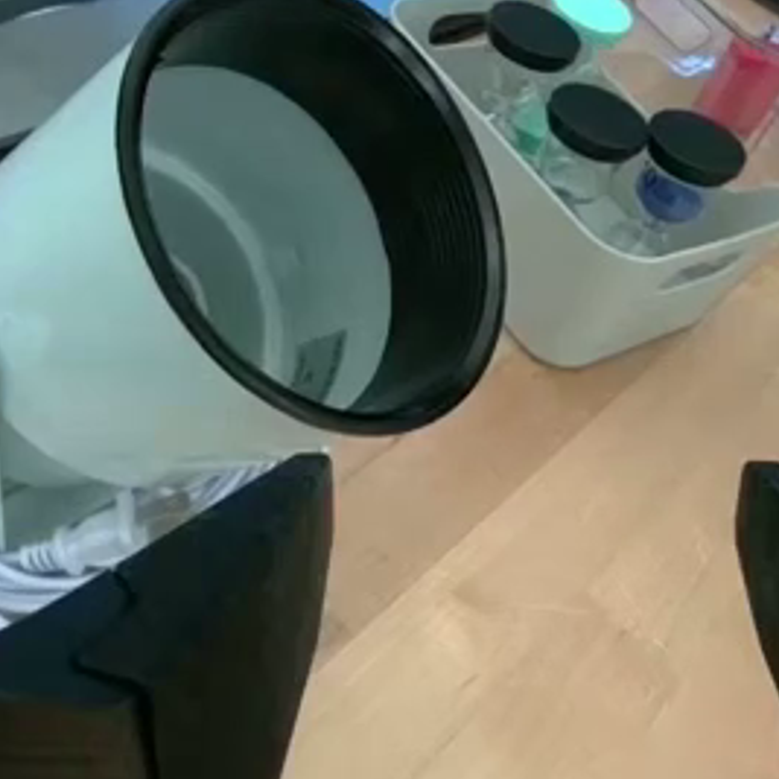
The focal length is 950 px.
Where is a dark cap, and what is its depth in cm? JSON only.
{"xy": [529, 33], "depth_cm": 43.6}
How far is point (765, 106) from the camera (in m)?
0.629
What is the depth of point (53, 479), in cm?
26.7
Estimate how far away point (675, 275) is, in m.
0.413
